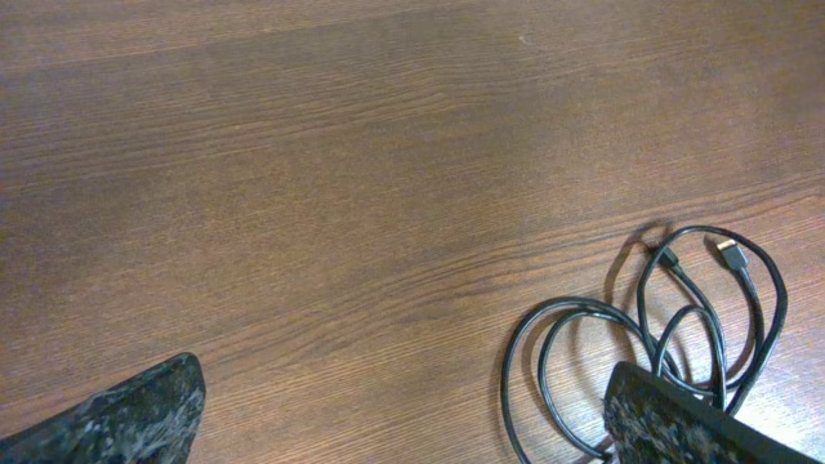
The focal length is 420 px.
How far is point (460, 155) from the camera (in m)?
0.360
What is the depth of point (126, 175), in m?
0.316
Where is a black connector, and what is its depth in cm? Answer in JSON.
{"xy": [728, 249], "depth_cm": 36.7}
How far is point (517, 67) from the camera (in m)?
0.393
